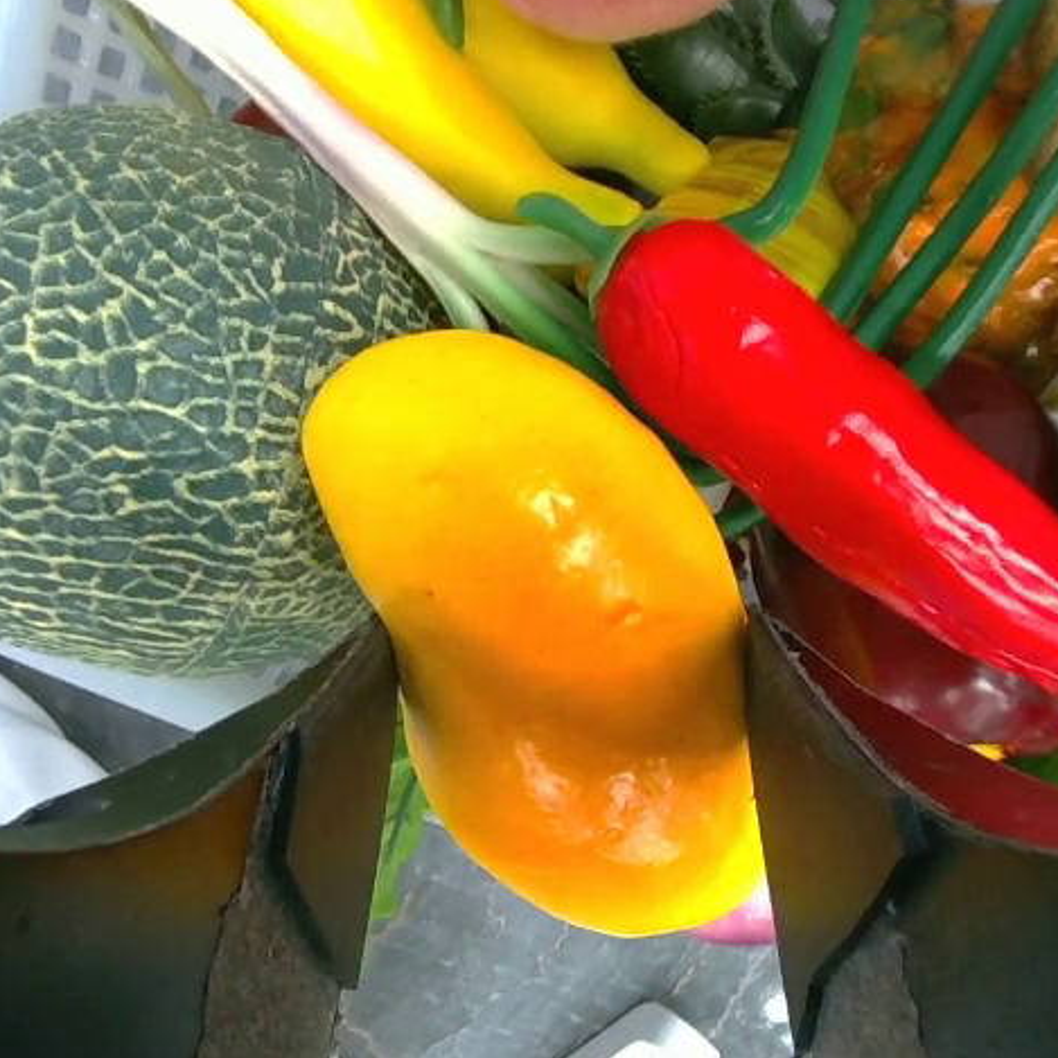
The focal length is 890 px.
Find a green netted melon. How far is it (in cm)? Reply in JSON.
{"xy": [98, 389], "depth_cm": 13.5}
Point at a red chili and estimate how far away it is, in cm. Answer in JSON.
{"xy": [865, 501], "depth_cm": 13.2}
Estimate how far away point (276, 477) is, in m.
0.147
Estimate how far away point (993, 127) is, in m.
0.172
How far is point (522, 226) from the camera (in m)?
0.161
